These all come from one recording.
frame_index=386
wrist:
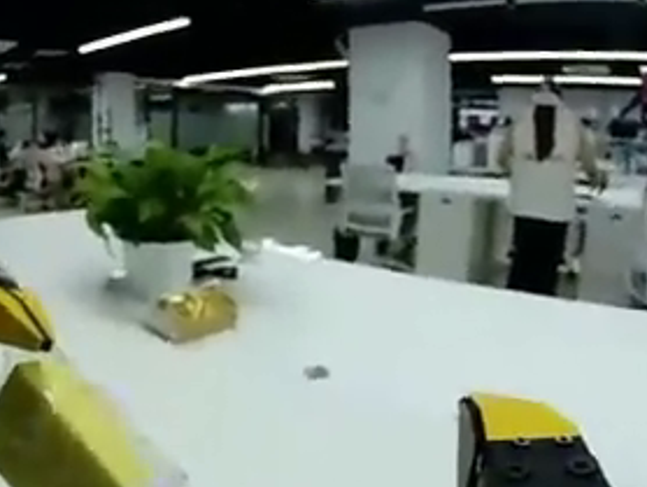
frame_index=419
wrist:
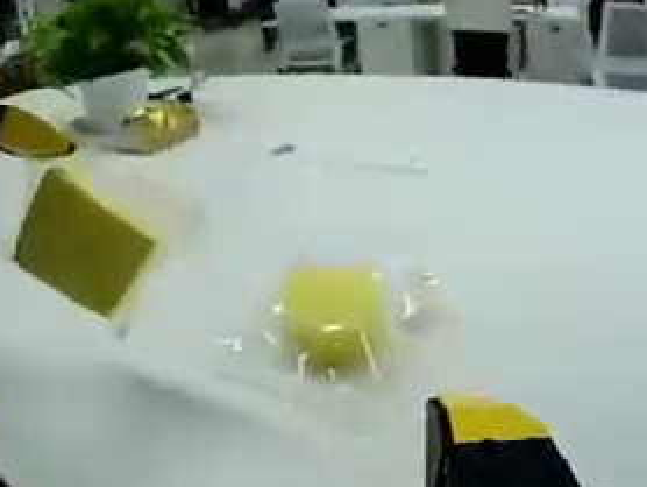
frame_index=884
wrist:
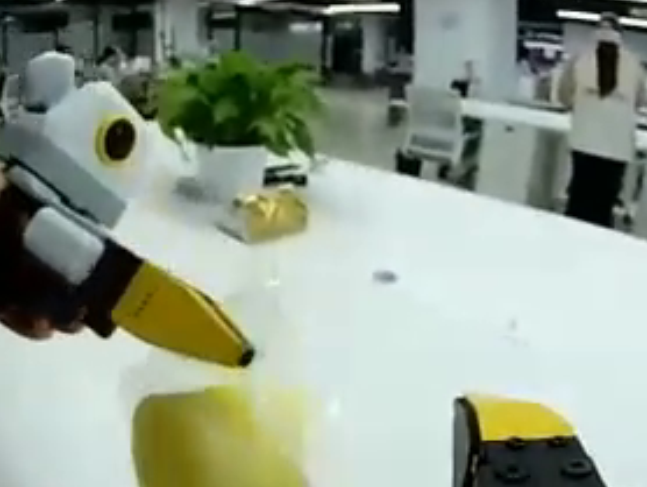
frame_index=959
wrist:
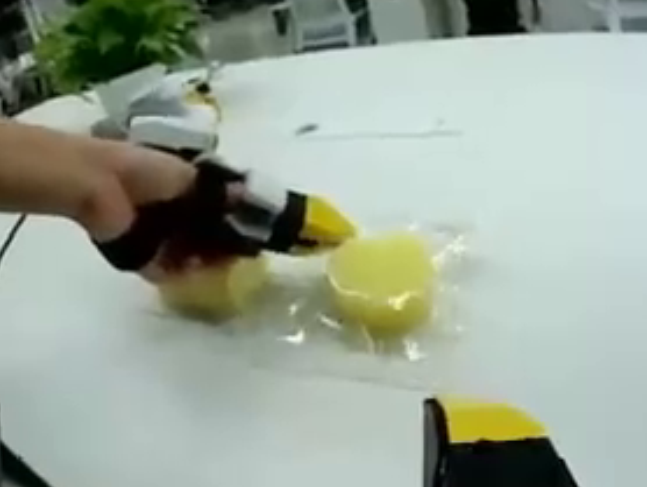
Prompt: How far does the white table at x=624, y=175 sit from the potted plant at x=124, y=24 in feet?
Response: As the crow flies, the potted plant at x=124, y=24 to the white table at x=624, y=175 is 2.9 ft.

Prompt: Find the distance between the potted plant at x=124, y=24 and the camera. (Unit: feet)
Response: The camera's distance to the potted plant at x=124, y=24 comes out to 2.7 ft.

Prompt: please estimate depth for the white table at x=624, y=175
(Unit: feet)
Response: Judging by eye, the white table at x=624, y=175 is 1.4 ft from the camera.

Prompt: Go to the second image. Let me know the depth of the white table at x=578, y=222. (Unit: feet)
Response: The distance from the camera to the white table at x=578, y=222 is 1.6 ft.

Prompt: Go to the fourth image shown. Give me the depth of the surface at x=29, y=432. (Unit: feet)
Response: From the lens, the surface at x=29, y=432 is about 1.0 ft away.

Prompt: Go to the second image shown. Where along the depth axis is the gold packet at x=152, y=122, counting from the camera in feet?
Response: The gold packet at x=152, y=122 is at a depth of 2.6 ft.

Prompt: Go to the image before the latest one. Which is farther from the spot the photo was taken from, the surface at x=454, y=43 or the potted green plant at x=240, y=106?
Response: Between the surface at x=454, y=43 and the potted green plant at x=240, y=106, the object deeper in the scene is the surface at x=454, y=43.

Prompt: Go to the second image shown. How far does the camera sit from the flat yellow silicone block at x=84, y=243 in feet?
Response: The z-distance from the camera to the flat yellow silicone block at x=84, y=243 is 0.9 ft.

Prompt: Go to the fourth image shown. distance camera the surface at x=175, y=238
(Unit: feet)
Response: The depth at the surface at x=175, y=238 is 1.1 ft.

